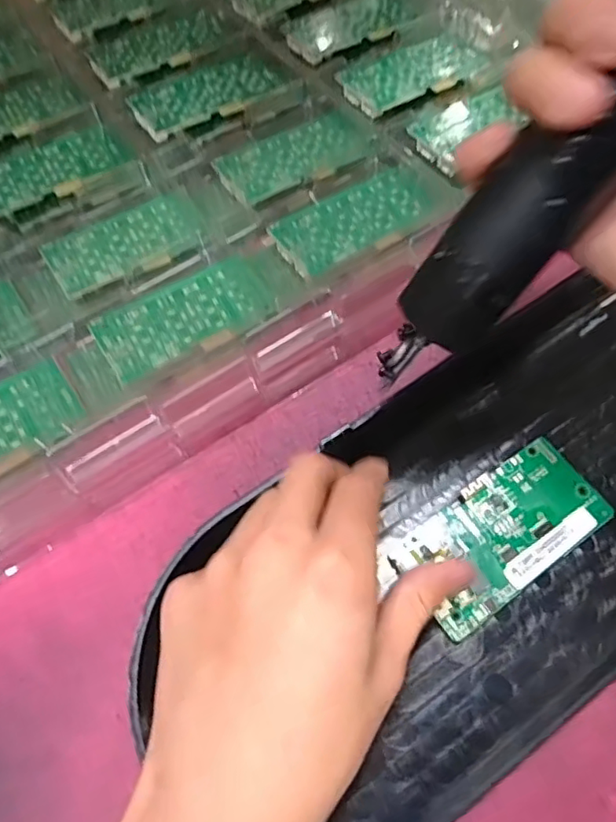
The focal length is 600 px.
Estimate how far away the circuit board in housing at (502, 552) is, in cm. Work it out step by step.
Edge pixels: (380, 591), (555, 447)
Physical size ~ 10.1 cm
Apparent size = sqrt((555 - 380)**2 + (591 - 447)**2) = 227 px
Distance from the camera = focal length * physical size / apparent size = 600 * 10.1 / 227 = 26.7 cm
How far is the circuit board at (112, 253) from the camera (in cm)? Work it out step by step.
Edge pixels: (53, 274), (200, 214)
Physical size ~ 9.3 cm
Apparent size = sqrt((200 - 53)**2 + (274 - 214)**2) = 159 px
Distance from the camera = focal length * physical size / apparent size = 600 * 9.3 / 159 = 35.1 cm
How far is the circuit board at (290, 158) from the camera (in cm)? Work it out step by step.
Edge pixels: (225, 187), (360, 132)
Physical size ~ 9.1 cm
Apparent size = sqrt((360 - 225)**2 + (187 - 132)**2) = 146 px
Distance from the camera = focal length * physical size / apparent size = 600 * 9.1 / 146 = 37.4 cm
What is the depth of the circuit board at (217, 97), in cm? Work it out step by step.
Edge pixels: (137, 121), (272, 68)
Physical size ~ 9.4 cm
Apparent size = sqrt((272 - 137)**2 + (121 - 68)**2) = 145 px
Distance from the camera = focal length * physical size / apparent size = 600 * 9.4 / 145 = 38.9 cm
